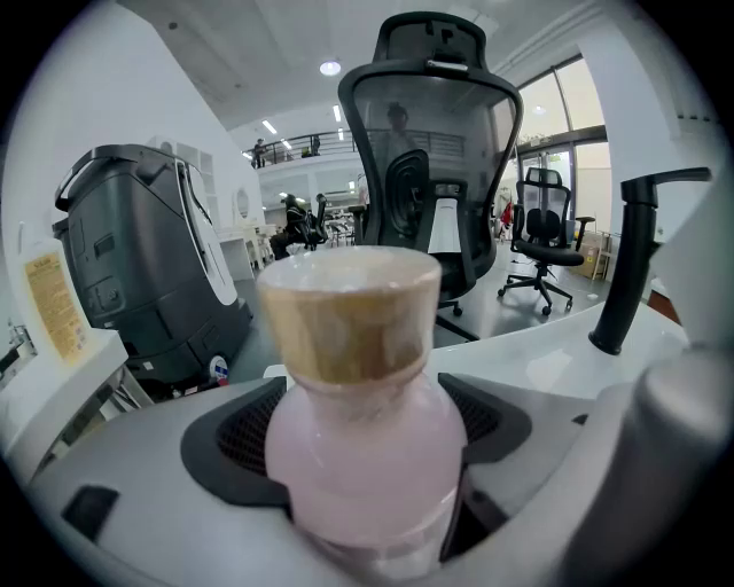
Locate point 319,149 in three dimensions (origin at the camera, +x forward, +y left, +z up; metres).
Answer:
(4.193, 1.359, 4.254)

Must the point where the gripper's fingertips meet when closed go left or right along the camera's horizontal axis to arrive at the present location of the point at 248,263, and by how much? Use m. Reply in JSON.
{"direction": "left", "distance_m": 1.683}

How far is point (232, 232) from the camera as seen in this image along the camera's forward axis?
1751 millimetres

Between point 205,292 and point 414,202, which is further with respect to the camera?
point 205,292

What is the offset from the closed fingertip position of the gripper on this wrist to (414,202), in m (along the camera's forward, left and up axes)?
(0.366, -0.139, 0.326)

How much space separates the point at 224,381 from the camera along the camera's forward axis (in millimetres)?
614

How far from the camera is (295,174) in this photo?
14.172ft

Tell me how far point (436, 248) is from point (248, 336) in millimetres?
1147

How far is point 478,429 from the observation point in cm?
6.0

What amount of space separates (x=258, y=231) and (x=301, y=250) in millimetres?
836

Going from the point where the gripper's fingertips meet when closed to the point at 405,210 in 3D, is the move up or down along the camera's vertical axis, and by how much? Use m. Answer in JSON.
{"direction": "up", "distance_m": 0.312}

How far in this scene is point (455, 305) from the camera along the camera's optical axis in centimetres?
104.5

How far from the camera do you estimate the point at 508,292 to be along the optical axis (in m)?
1.29

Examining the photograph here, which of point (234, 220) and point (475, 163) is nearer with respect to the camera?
point (475, 163)

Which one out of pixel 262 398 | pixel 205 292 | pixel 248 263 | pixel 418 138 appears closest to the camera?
pixel 262 398

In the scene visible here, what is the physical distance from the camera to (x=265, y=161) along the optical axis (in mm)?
4283

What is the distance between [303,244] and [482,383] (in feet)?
10.77

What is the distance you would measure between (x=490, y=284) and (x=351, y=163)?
186.35 inches

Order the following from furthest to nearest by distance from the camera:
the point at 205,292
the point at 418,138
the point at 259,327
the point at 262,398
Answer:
the point at 259,327 > the point at 205,292 > the point at 418,138 > the point at 262,398

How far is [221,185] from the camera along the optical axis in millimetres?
1860

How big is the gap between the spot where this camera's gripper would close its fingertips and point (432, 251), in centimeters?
45.4

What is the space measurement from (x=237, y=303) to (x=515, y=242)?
2.07 metres

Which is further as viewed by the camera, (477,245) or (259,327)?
(259,327)

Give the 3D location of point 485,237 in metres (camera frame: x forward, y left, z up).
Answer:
(0.515, -0.414, 0.191)

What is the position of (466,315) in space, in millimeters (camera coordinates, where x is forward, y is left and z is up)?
(1023, -648, -147)

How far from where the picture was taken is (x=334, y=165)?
4.21 meters

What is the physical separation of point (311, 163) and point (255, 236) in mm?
3190
